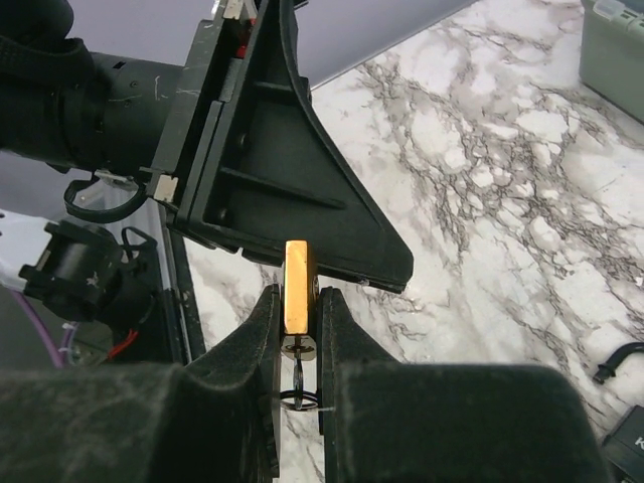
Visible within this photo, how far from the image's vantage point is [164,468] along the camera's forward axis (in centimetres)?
3.6

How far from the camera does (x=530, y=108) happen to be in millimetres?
462

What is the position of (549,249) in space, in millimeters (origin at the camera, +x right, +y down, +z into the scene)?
(213, 4, 371)

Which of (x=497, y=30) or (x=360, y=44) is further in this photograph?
(x=360, y=44)

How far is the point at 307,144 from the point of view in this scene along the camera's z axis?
0.511ft

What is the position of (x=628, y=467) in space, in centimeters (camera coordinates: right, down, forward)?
(19.8, 14.6, 25.5)

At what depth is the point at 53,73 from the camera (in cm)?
15.7

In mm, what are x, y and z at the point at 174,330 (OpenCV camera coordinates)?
(-177, 101, 461)

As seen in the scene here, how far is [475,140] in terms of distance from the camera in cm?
46.3

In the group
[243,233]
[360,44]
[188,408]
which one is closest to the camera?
[188,408]

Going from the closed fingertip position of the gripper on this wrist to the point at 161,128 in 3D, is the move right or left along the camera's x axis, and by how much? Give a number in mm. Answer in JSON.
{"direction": "left", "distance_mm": 61}

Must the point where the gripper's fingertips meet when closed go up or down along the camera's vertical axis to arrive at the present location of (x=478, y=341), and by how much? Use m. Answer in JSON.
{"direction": "down", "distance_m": 0.067}

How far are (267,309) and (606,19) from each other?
1.396ft

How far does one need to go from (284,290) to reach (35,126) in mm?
140

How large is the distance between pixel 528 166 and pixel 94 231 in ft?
1.51

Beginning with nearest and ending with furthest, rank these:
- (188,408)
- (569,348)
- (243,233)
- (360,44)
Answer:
(188,408) < (243,233) < (569,348) < (360,44)

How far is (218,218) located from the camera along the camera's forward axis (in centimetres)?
14.7

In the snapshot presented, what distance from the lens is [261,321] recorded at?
4.11 inches

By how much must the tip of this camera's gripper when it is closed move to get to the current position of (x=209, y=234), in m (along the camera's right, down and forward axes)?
(-0.036, -0.023, -0.007)

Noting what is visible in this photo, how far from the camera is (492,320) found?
355 millimetres

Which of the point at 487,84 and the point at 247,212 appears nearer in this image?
the point at 247,212

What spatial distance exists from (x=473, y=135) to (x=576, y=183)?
0.13 m

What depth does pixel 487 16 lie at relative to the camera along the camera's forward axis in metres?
0.57

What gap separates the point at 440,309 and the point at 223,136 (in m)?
0.29

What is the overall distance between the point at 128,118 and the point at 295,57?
0.07 metres

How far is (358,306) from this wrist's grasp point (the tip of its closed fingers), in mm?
262

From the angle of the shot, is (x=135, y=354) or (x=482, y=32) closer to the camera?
(x=135, y=354)
